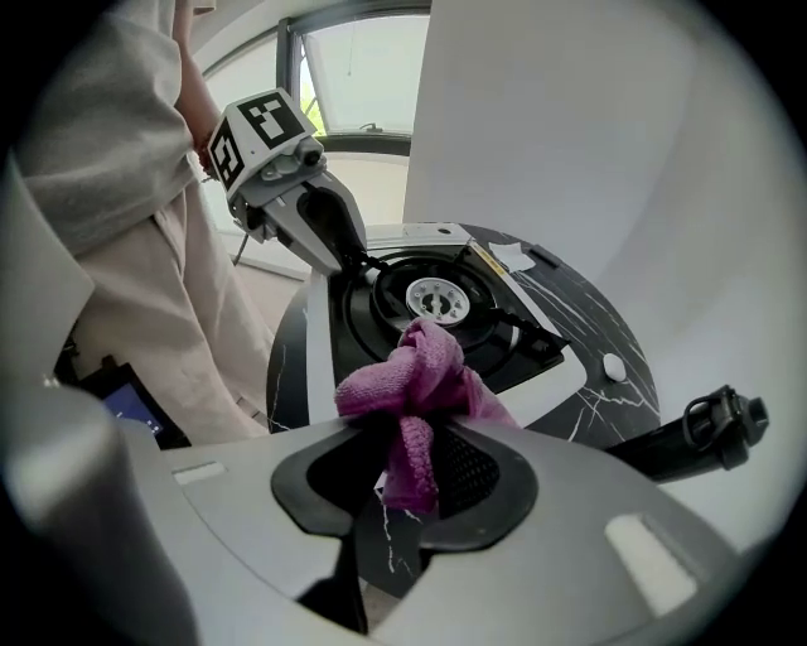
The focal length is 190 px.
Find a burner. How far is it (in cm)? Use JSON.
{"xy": [435, 299], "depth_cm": 20.7}
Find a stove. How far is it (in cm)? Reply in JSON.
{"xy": [430, 273], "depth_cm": 22.8}
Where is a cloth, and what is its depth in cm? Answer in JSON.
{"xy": [424, 375], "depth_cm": 9.4}
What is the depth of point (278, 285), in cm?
131.6
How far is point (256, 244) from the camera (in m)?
1.537
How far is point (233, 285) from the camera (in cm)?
30.4
